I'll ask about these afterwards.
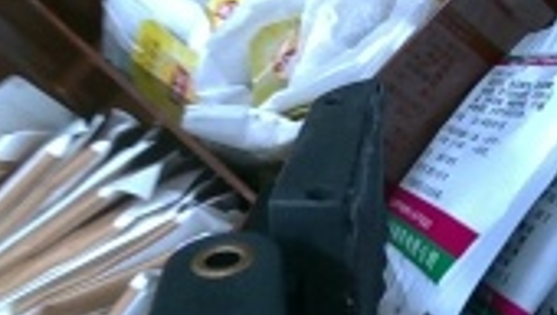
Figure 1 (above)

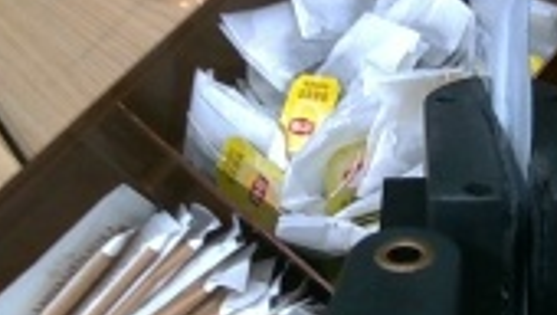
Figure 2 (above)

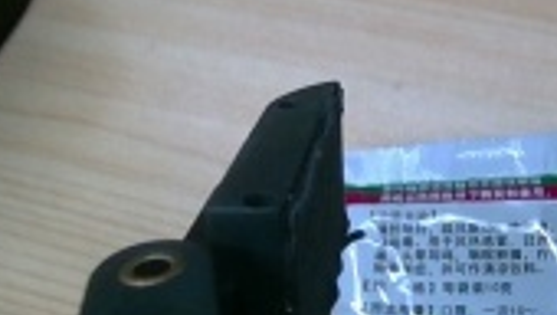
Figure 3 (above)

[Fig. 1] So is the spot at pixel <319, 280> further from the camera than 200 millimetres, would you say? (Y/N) N
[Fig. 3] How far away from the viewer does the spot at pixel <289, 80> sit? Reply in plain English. It's roughly 197 millimetres from the lens.
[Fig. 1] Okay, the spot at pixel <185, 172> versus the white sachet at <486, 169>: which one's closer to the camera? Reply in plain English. It's the white sachet at <486, 169>.
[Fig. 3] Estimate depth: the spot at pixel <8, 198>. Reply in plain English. I'd say 214 millimetres.
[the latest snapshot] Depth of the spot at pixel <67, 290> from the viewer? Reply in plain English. The camera is 193 millimetres from the spot at pixel <67, 290>.
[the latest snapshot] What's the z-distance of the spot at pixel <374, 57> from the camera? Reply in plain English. It's 190 millimetres away.
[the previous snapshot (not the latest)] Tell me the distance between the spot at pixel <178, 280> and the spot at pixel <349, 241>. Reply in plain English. 62 millimetres or so.
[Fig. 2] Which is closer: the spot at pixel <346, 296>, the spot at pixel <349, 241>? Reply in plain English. The spot at pixel <346, 296> is closer.
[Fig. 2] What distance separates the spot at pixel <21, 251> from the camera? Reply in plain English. That's 274 millimetres.
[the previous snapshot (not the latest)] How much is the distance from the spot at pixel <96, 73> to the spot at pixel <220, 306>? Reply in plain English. I get 190 millimetres.
